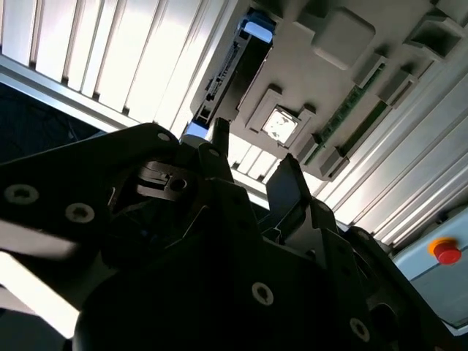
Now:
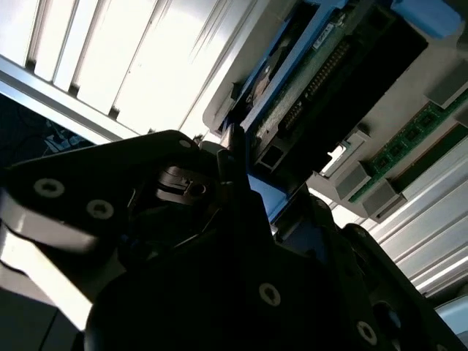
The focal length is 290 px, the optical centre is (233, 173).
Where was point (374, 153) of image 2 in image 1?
[321, 126]
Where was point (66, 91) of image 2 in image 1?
[90, 97]
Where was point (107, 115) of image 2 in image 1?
[120, 112]
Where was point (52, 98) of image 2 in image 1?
[80, 102]
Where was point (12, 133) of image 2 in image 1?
[37, 144]
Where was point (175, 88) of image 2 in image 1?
[169, 89]
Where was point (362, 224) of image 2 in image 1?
[325, 186]
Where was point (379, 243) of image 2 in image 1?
[342, 202]
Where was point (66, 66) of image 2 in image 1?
[89, 79]
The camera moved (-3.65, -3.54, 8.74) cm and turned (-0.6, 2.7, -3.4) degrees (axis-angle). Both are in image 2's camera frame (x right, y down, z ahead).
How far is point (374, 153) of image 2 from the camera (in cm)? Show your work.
Same point in image 1: (321, 126)
Lens distortion: small
With the camera's turn undone = (321, 126) rotated by (0.6, -2.7, 3.4) degrees = (309, 128)
Disparity in x = 309 − 374 = -65 px
Pixels from centre = 309 − 233 = 76 px
Depth = (focal length × move right − pixels from centre × move ahead) ÷ disparity = (290 × (-3.65) − 76 × 8.74) ÷ (-65) = (-1058.5 − 664.24) ÷ (-65) = -1722.74 ÷ (-65) = 26.5 cm
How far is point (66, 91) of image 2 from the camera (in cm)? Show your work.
Same point in image 1: (90, 97)
Lens distortion: small
With the camera's turn undone = (90, 97) rotated by (0.6, -2.7, 3.4) degrees = (77, 83)
Disparity in x = 77 − 66 = 11 px
Pixels from centre = 77 − 233 = -156 px
Depth = (focal length × move right − pixels from centre × move ahead) ÷ disparity = (290 × (-3.65) − (-156) × 8.74) ÷ 11 = (-1058.5 − (-1363.44)) ÷ 11 = 304.94 ÷ 11 = 27.7 cm
